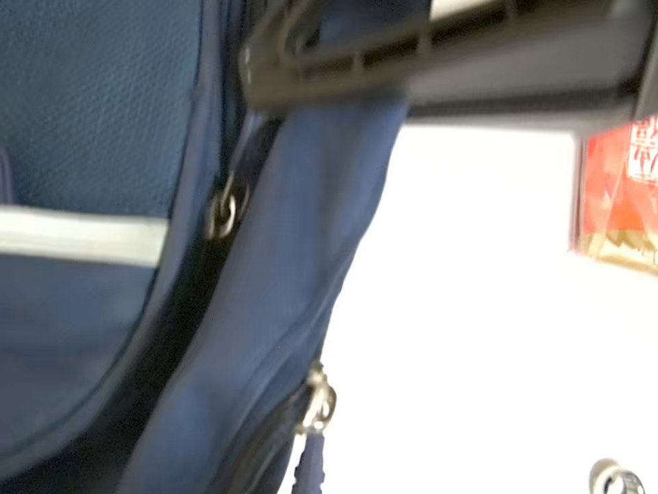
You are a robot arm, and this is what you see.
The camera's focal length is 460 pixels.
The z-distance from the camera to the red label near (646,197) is 0.239 m.
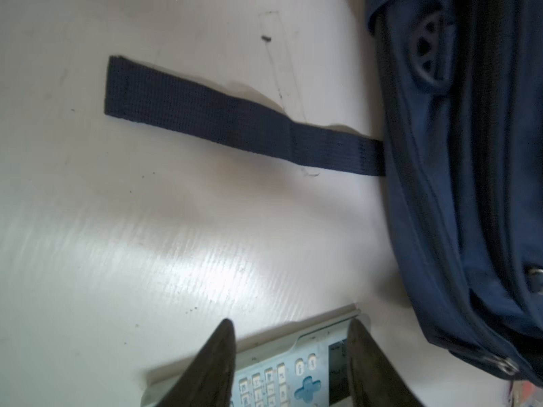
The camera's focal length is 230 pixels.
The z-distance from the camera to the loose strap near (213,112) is 0.125 m.
